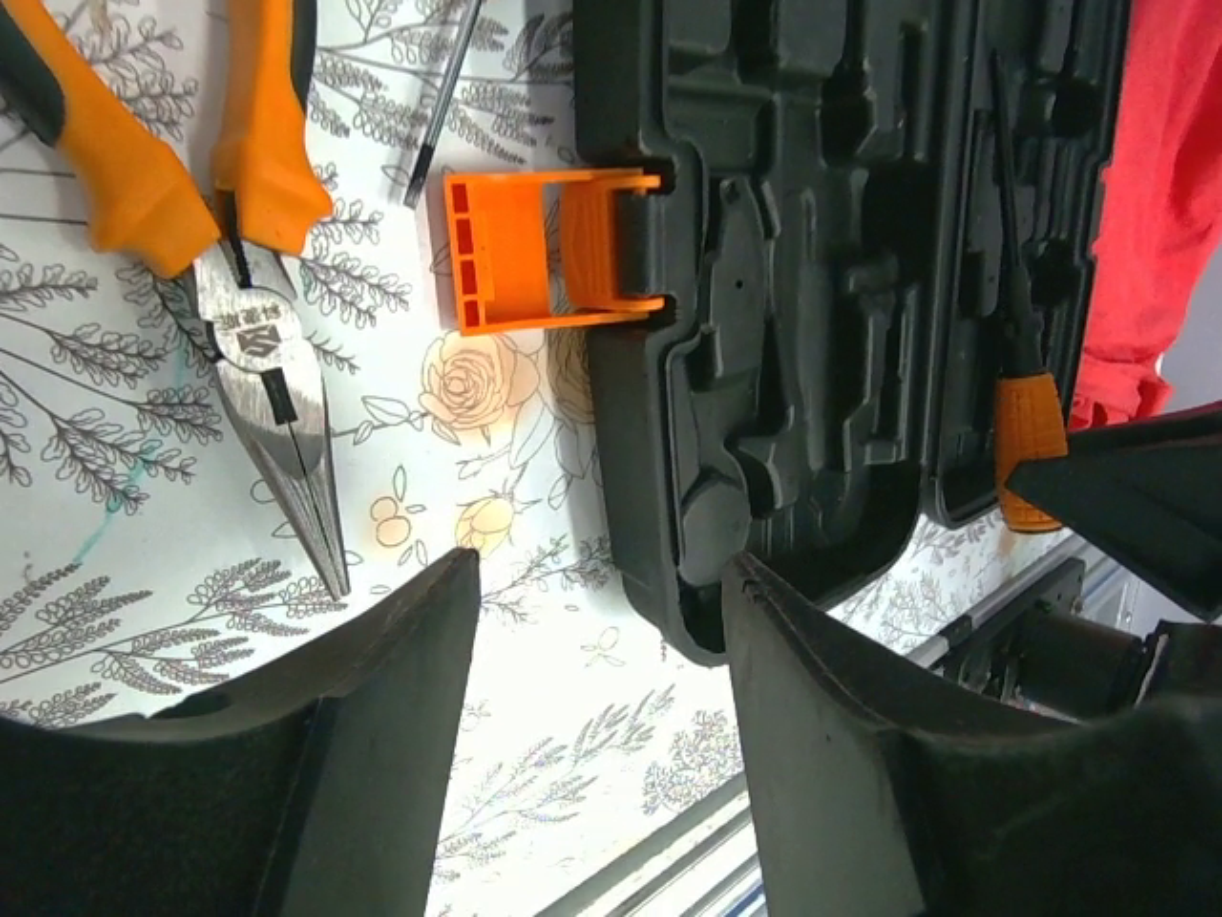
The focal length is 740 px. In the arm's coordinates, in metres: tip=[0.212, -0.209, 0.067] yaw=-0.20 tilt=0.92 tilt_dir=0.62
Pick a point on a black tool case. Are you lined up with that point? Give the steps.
Black tool case: pixel (799, 405)
Going straight down, the gripper lands at: (451, 498)
Gap right in the picture ≈ 0.118 m
Gap up in the picture ≈ 0.014 m
Picture right, in the arm's axes = (cos(yaw), sin(yaw)) = (cos(-0.20), sin(-0.20)) = (0.980, -0.199)
Picture up, in the arm's axes = (-sin(yaw), cos(yaw)) = (0.199, 0.980)
Move = gap right × picture right + gap up × picture up = 0.118 × (0.980, -0.199) + 0.014 × (0.199, 0.980) = (0.118, -0.010) m
Target = tip + move = (0.212, -0.209) + (0.118, -0.010) = (0.330, -0.219) m
Distance to move = √(0.118² + (-0.010)²) = 0.118 m
Lined up (within 0.02 m)? 0.118 ≥ 0.02, so no
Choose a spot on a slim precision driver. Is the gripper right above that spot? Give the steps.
Slim precision driver: pixel (434, 119)
Going straight down, the gripper lands at: (451, 498)
Gap right in the picture ≈ -0.002 m
Gap up in the picture ≈ 0.088 m
Picture right, in the arm's axes = (cos(yaw), sin(yaw)) = (cos(-0.20), sin(-0.20)) = (0.980, -0.199)
Picture up, in the arm's axes = (-sin(yaw), cos(yaw)) = (0.199, 0.980)
Move = gap right × picture right + gap up × picture up = -0.002 × (0.980, -0.199) + 0.088 × (0.199, 0.980) = (0.016, 0.087) m
Target = tip + move = (0.212, -0.209) + (0.016, 0.087) = (0.228, -0.122) m
Distance to move = √(0.016² + 0.087²) = 0.088 m
Lined up (within 0.02 m)? 0.088 ≥ 0.02, so no
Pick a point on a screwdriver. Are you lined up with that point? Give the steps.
Screwdriver: pixel (1028, 434)
Going straight down, the gripper lands at: (451, 498)
Gap right in the picture ≈ 0.221 m
Gap up in the picture ≈ -0.005 m (measured parallel to the ground, though from here the point appears above the landing spot)
Picture right, in the arm's axes = (cos(yaw), sin(yaw)) = (cos(-0.20), sin(-0.20)) = (0.980, -0.199)
Picture up, in the arm's axes = (-sin(yaw), cos(yaw)) = (0.199, 0.980)
Move = gap right × picture right + gap up × picture up = 0.221 × (0.980, -0.199) + (-0.005) × (0.199, 0.980) = (0.216, -0.049) m
Target = tip + move = (0.212, -0.209) + (0.216, -0.049) = (0.428, -0.258) m
Distance to move = √(0.216² + (-0.049)²) = 0.221 m
Lined up (within 0.02 m)? 0.221 ≥ 0.02, so no
